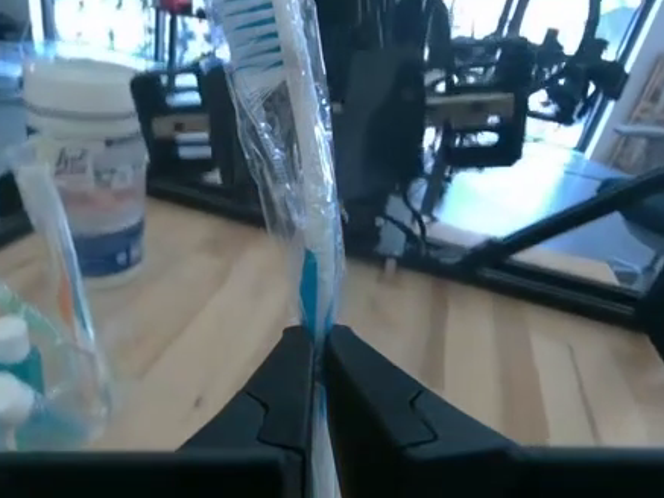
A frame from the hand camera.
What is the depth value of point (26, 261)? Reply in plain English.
I'd say 49.8cm.
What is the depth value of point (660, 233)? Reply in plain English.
I'd say 224.3cm.
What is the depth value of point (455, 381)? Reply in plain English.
I'd say 47.3cm.
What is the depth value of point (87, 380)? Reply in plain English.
I'd say 31.1cm.
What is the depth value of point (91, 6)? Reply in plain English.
I'd say 437.4cm.
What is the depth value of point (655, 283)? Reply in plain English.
I'd say 60.3cm.
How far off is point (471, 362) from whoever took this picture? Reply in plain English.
I'd say 50.4cm.
